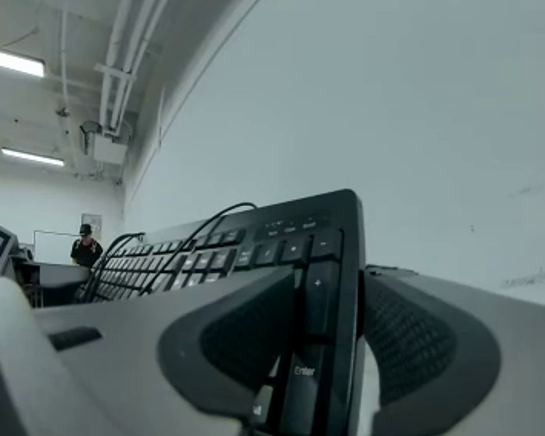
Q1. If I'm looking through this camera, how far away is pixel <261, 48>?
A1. 26.6 inches

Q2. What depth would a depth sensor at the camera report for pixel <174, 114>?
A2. 62.6 inches

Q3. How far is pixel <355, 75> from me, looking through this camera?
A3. 15.1 inches

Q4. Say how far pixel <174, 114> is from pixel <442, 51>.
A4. 69.1 inches

